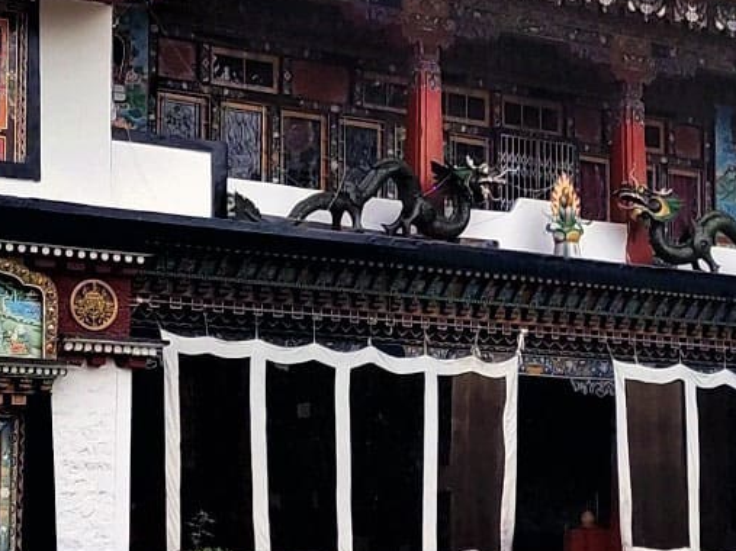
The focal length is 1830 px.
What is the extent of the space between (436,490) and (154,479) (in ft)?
8.88

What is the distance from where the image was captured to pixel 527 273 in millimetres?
17190

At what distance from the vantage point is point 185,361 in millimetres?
15504

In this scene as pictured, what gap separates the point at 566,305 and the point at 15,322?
230 inches

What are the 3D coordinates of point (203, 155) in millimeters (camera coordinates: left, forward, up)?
(1395, 15526, 1017)

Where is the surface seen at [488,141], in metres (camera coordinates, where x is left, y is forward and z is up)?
(-1.25, 19.10, 1.39)

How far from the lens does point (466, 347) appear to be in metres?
17.0

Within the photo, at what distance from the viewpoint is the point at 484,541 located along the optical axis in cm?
1665

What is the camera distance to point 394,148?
18486mm

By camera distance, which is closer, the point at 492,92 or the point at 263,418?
the point at 263,418

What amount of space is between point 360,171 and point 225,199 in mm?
1539

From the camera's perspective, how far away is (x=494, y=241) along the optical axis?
17664 millimetres

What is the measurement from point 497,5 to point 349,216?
2.59 meters

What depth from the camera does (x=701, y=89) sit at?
2048 cm

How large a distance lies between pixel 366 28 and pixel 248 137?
60.2 inches

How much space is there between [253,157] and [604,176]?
4.34 meters

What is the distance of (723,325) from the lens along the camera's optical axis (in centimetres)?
1883

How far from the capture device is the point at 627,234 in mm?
18605

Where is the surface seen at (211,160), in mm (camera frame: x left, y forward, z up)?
(1335, 15552, 982)

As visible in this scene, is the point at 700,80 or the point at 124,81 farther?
the point at 700,80
